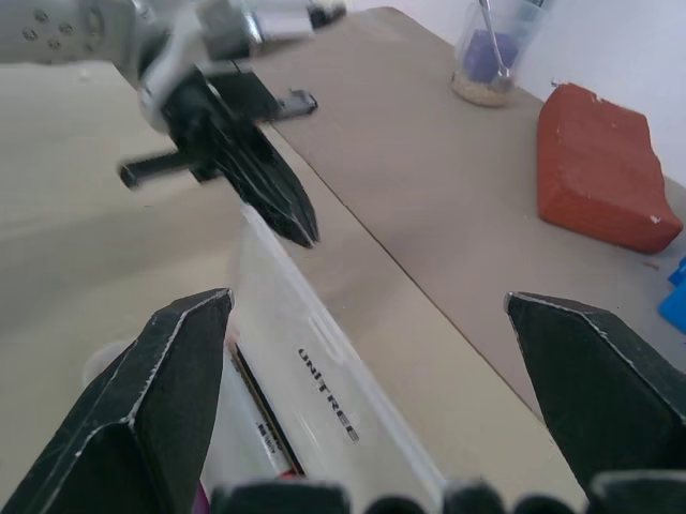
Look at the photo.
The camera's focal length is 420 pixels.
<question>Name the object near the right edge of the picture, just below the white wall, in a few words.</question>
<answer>A reddish-brown block</answer>
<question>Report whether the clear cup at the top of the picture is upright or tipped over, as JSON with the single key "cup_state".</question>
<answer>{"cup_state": "upright"}</answer>
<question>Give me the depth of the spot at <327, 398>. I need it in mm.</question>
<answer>About 210 mm</answer>
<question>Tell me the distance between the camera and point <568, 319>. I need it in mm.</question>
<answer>About 79 mm</answer>
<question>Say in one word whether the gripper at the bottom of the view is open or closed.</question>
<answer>Open</answer>
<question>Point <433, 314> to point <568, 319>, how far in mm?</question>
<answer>About 247 mm</answer>
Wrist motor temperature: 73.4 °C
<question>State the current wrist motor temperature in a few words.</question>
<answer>73.4 °C</answer>
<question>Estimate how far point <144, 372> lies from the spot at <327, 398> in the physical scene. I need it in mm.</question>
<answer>About 158 mm</answer>
